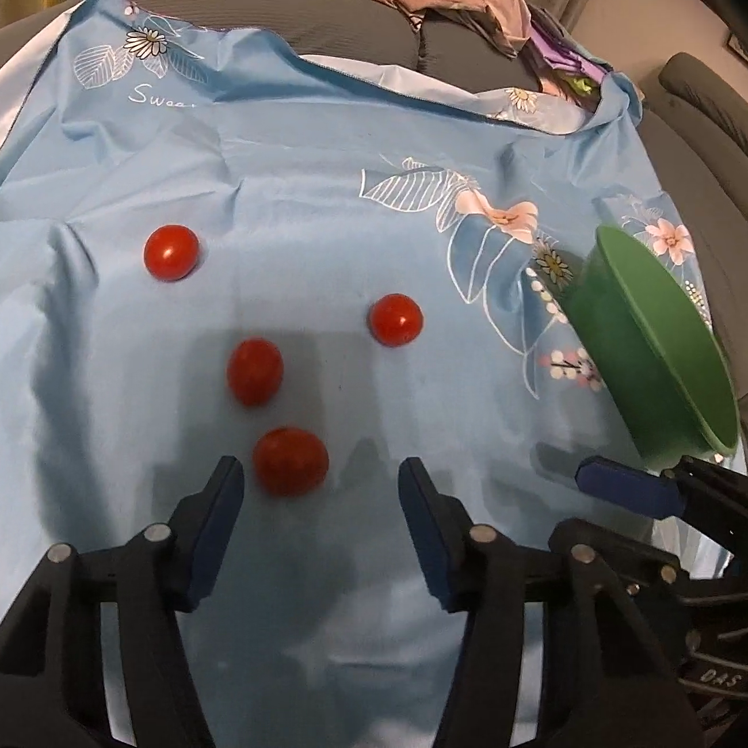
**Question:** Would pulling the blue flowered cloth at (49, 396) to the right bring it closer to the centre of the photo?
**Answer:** yes

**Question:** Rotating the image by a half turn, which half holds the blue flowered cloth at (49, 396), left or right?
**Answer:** right

